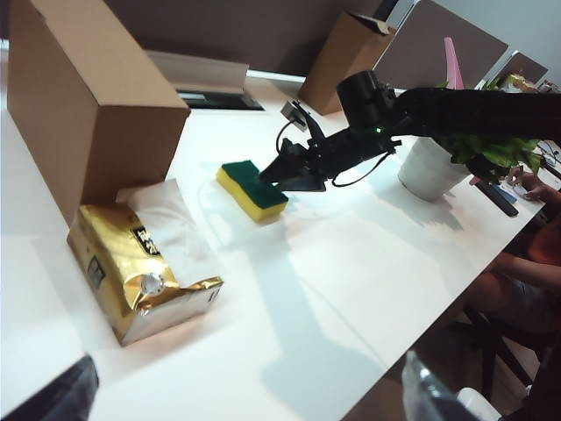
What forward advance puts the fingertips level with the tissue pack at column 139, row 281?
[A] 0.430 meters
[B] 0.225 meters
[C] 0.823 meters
B

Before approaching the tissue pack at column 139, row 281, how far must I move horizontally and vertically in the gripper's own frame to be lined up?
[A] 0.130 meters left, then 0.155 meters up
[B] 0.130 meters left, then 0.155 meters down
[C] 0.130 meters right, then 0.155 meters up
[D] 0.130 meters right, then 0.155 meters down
B

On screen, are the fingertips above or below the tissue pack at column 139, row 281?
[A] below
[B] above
A

